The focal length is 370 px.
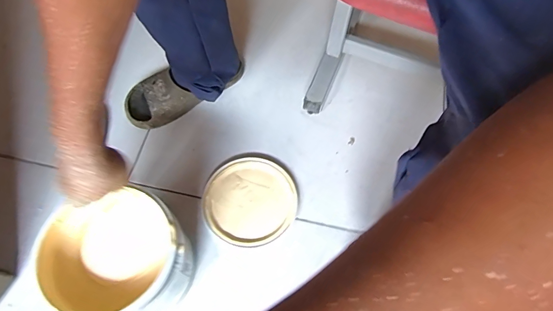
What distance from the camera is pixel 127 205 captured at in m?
0.560

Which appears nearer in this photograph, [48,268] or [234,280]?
[48,268]

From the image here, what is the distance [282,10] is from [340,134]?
1.172 feet

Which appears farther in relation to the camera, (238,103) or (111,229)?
(238,103)

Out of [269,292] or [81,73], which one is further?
[269,292]

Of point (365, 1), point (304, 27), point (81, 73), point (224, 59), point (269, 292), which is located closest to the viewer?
point (81, 73)

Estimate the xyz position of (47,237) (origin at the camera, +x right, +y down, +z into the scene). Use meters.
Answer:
(-0.311, 0.111, 0.500)

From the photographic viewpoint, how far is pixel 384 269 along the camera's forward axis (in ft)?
0.415

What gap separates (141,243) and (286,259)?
0.800ft

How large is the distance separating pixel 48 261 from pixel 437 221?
20.84 inches

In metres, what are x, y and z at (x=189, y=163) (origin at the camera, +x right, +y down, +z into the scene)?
(-0.175, 0.015, 0.740)

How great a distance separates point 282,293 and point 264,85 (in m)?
0.435

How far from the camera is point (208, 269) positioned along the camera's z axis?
0.652 m

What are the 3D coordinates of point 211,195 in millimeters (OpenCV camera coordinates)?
(-122, 75, 694)

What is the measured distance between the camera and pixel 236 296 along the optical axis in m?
0.643

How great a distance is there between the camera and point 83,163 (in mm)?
354

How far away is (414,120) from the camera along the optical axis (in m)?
0.774

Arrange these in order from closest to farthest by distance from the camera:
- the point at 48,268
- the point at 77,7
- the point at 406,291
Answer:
the point at 406,291
the point at 77,7
the point at 48,268

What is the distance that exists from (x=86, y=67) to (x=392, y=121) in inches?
24.34

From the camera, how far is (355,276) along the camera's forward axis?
0.131 meters

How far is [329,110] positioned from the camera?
78.8cm

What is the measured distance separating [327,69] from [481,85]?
57.6 cm

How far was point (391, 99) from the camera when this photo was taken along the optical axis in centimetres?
80.6
